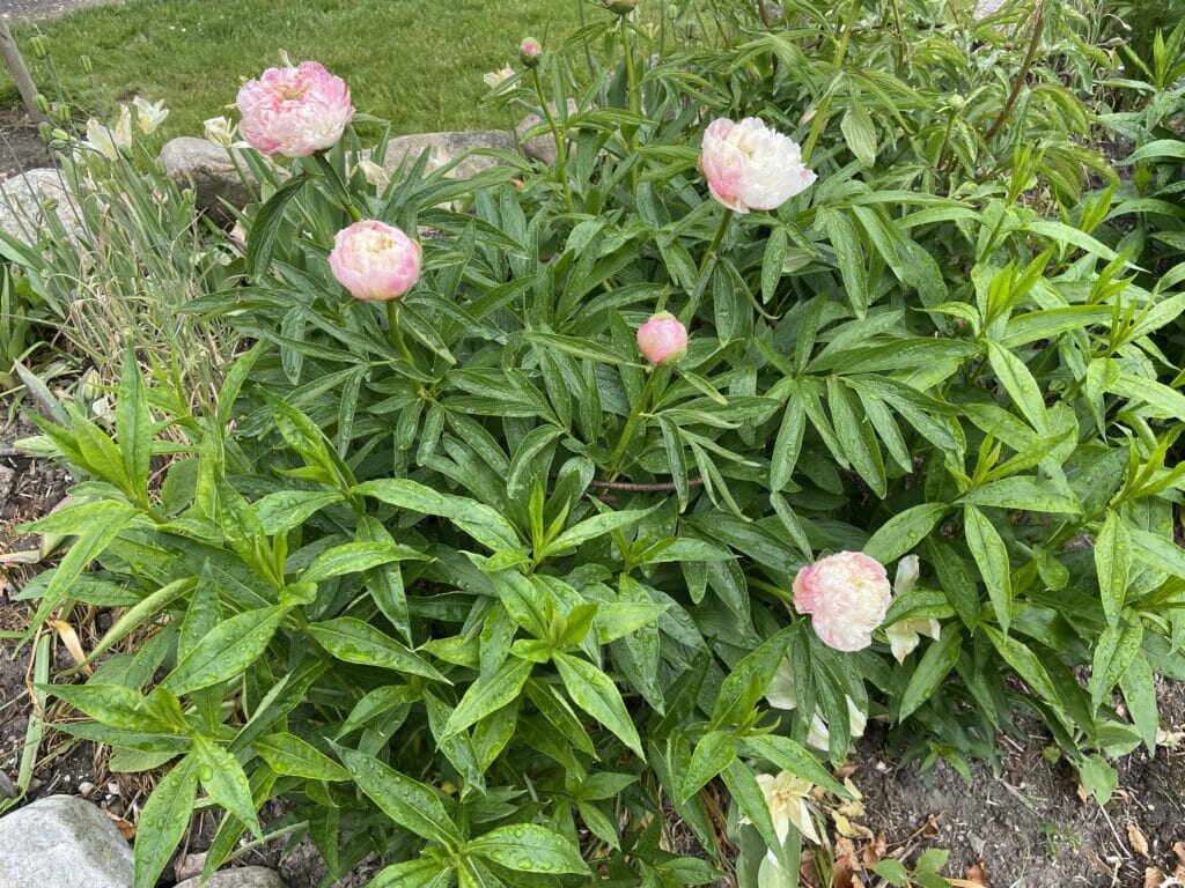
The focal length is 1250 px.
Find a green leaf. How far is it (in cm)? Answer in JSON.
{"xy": [446, 509], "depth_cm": 102.2}
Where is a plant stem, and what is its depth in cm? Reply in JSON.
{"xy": [558, 140], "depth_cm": 131.9}
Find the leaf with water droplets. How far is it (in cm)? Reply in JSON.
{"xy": [226, 650], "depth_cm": 92.7}
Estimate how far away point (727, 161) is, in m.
1.038
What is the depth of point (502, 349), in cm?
119.7
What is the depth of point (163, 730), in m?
0.956
